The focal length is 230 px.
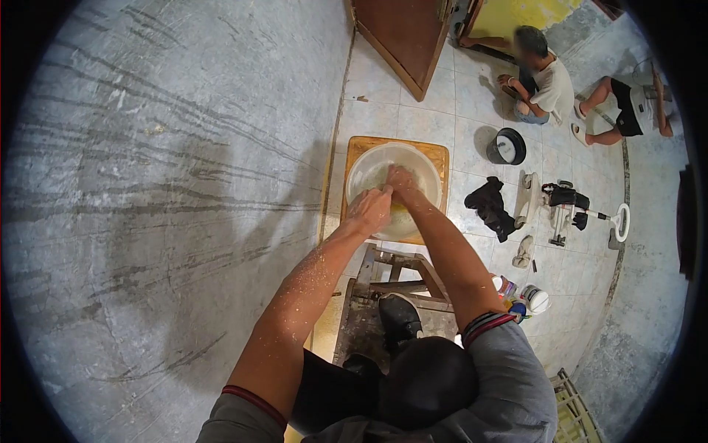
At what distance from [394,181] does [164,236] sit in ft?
1.577

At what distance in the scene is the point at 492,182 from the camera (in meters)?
1.255

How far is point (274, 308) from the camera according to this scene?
27.6cm

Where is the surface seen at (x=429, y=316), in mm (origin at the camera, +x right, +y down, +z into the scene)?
(242, 285, 616)

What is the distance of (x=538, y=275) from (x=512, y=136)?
1024mm

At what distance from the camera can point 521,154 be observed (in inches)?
41.41

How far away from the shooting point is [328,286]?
33.4cm

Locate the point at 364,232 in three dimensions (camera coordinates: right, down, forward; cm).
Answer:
(2.7, 1.9, 41.0)

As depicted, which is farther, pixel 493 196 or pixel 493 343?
pixel 493 196

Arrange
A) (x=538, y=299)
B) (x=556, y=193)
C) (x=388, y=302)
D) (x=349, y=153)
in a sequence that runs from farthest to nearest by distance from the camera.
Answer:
1. (x=538, y=299)
2. (x=556, y=193)
3. (x=349, y=153)
4. (x=388, y=302)

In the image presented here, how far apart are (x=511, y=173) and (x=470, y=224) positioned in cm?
48.1

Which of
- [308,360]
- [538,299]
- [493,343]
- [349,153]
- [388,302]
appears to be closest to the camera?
[493,343]

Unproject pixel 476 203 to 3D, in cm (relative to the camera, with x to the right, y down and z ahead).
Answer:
(80.6, -12.0, 127.2)

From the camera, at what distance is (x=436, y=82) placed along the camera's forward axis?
4.114 ft

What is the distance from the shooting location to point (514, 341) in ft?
0.665

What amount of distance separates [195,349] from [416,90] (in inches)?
63.03

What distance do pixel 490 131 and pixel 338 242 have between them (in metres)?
1.448

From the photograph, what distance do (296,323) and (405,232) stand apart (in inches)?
15.27

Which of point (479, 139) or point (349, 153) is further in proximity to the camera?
point (479, 139)

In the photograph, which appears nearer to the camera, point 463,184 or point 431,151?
point 431,151

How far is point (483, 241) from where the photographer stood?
1303mm

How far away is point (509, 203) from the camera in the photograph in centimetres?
124.2

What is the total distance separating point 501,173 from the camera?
124.1cm
